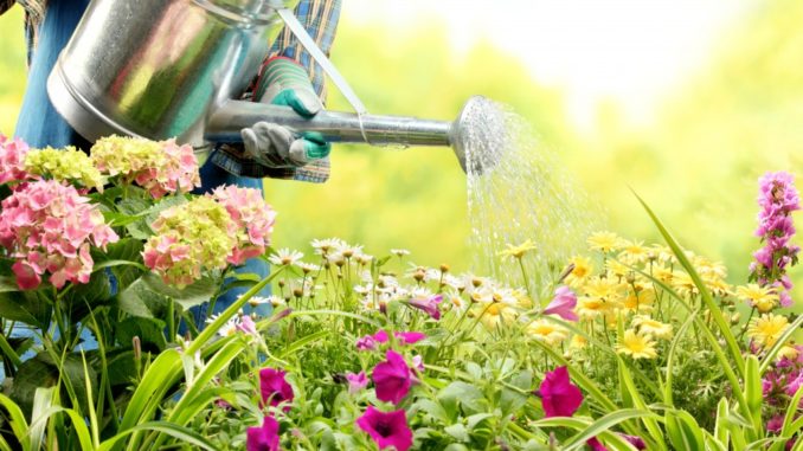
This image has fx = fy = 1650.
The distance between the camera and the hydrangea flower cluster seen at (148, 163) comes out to 1.63 metres.
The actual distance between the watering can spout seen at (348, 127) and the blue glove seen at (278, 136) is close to 0.08 metres.
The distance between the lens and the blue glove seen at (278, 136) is 1.94 metres.
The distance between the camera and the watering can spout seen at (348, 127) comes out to 1.93 metres.
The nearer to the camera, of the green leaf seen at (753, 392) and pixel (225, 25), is the green leaf seen at (753, 392).
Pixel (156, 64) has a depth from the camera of 1.94 metres.
